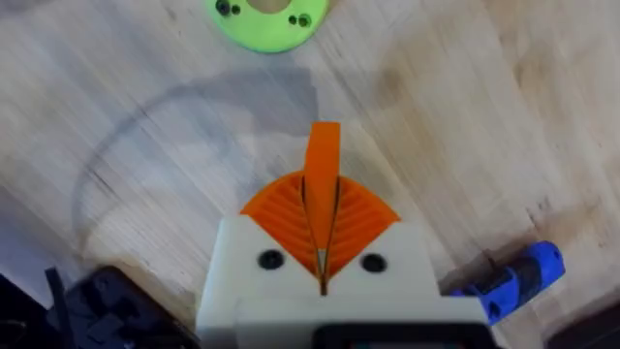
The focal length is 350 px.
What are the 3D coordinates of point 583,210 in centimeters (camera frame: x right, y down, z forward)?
(29.0, 4.5, 38.0)

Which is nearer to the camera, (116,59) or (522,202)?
(116,59)

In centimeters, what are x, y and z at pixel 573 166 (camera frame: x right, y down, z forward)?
(26.4, -0.3, 36.1)

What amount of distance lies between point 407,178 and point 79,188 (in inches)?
10.86

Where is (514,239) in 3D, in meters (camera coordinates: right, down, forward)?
(0.211, 0.074, 0.373)

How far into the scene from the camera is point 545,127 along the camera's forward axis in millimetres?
342

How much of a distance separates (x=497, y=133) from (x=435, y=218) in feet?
0.33

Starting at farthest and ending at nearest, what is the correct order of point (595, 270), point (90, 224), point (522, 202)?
point (595, 270), point (522, 202), point (90, 224)

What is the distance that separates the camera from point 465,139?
330 millimetres

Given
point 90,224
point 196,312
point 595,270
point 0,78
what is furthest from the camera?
point 595,270

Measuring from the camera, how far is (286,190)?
0.584 feet

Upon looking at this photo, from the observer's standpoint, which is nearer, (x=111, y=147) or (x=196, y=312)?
(x=111, y=147)

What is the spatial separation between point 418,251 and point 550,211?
0.31m

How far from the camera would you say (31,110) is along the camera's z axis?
10.10 inches

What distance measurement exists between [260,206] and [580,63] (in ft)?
1.11

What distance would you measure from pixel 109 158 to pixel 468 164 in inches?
12.30

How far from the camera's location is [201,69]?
271mm

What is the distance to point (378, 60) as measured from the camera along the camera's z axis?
0.965 ft

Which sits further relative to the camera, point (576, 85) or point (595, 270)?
point (595, 270)

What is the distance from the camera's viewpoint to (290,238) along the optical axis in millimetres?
160

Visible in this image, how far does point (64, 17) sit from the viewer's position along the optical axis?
24.5 centimetres

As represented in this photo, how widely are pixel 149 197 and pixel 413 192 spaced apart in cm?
23.3

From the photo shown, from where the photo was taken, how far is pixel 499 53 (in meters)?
0.31
